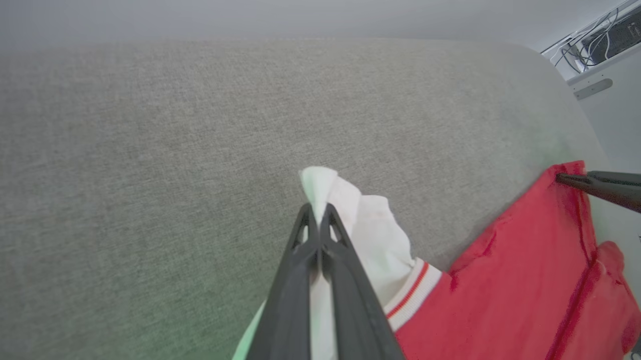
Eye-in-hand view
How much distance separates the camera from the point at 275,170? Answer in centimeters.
roughly 16.9 cm
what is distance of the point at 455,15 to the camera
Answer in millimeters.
roughly 405 mm
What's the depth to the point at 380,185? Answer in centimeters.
roughly 19.3 cm
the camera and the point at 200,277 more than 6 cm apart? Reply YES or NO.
YES
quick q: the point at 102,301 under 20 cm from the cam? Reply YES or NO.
YES
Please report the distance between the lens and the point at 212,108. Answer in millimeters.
roughly 171 mm
